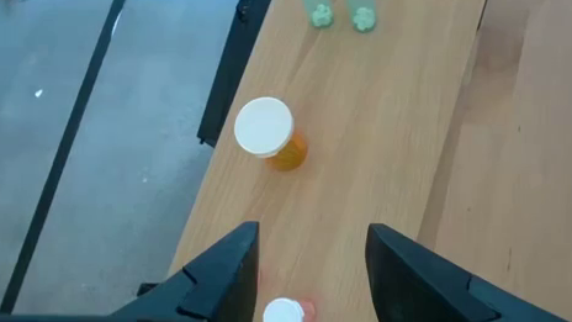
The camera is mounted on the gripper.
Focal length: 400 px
Q: Which has the larger depth value, point [74, 82] or point [148, 175]? Reply in plain English.
A: Comparing how far point [74, 82] and point [148, 175] are from the camera, the farther is point [74, 82].
Q: How far is point [147, 154] from me, looking through this camera? Use cm. Reply in plain English.
A: Seen from the camera, point [147, 154] lies at a depth of 147 centimetres.
Q: how far away is point [259, 205] from the camera in this shot
Use cm. Reply in plain English.
A: Measured from the camera, point [259, 205] is 35 centimetres away.
Q: From the camera, how far is point [25, 70]? Use cm. Reply in plain English.
A: In this image, the depth of point [25, 70] is roughly 177 centimetres.
